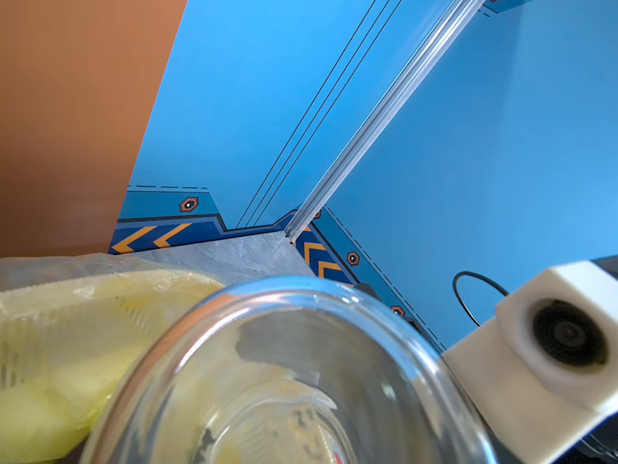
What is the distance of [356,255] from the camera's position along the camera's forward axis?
881 millimetres

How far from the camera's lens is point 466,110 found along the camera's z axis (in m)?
0.699

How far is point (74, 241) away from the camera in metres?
0.455

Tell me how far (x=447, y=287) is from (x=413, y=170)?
303 mm

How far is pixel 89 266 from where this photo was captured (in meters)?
0.179

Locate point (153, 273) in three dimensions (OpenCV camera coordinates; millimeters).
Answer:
(-120, 30, 204)

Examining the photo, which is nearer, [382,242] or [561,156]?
[561,156]

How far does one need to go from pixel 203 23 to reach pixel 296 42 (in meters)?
0.168

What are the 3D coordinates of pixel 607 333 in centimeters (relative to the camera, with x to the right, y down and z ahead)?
(9.1, 2.9, 9.1)

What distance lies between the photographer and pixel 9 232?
1.221 ft

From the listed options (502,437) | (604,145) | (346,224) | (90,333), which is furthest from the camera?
(346,224)

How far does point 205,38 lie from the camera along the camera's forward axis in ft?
1.202

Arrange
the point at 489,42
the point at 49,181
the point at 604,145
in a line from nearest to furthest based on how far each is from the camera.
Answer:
the point at 49,181
the point at 604,145
the point at 489,42

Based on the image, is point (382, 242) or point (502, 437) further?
point (382, 242)

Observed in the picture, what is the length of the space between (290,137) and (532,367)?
1.952 feet

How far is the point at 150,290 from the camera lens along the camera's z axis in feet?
0.671

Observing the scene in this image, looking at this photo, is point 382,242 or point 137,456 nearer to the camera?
point 137,456

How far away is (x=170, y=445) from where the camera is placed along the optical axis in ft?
0.225

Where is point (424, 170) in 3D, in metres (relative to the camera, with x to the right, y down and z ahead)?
(0.301, -0.152, 0.758)

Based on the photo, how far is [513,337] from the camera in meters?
0.114

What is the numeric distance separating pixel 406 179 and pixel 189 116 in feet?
1.899

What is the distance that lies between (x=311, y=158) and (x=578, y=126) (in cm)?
55.8

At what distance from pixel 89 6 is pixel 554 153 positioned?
0.819m
